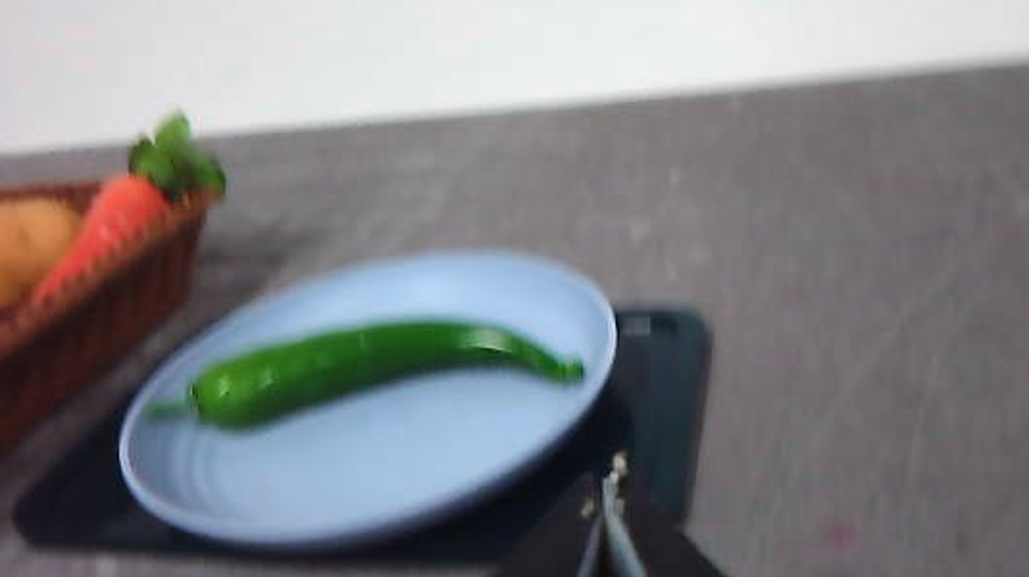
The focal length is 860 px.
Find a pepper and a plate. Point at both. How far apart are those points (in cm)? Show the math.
Pepper: pixel (368, 364), depth ≈ 37.6 cm
Plate: pixel (360, 470), depth ≈ 34.3 cm
Offset in the image plane ≈ 4.1 cm
Depth offset = 37.6 − 34.3 = 3.3 cm
Distance = √(offset in the image plane² + depth offset²) = √(4.1² + 3.3²) = 5.3 cm
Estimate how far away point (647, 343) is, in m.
0.40
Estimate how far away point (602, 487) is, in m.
0.13
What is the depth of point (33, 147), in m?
0.82
